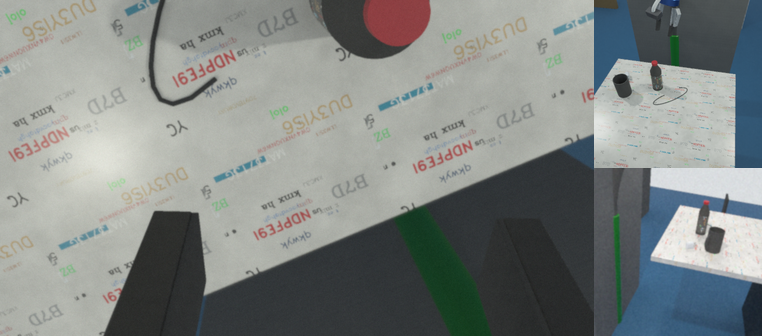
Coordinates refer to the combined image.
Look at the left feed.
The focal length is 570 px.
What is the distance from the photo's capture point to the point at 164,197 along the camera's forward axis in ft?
1.625

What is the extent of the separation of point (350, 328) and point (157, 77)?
59.8 centimetres

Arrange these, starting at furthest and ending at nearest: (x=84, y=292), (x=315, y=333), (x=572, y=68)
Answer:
(x=315, y=333), (x=84, y=292), (x=572, y=68)

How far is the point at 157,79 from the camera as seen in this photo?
46.1 centimetres

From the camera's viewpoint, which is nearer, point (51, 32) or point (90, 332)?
point (51, 32)

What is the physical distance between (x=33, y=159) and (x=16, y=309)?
15.0 cm

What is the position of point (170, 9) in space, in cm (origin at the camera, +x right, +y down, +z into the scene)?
(-9.8, -12.3, 44.4)

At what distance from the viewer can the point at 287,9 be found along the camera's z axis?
17.62 inches

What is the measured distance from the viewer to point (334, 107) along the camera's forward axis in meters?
0.476

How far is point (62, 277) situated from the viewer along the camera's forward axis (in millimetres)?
517

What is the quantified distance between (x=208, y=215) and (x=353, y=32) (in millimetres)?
253

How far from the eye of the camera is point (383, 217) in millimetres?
512

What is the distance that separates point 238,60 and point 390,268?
0.660m

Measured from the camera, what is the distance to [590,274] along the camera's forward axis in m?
0.800

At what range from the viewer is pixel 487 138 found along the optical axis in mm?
491

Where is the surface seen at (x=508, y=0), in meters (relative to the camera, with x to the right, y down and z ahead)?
(0.168, -0.133, 0.453)

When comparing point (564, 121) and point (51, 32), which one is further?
point (564, 121)

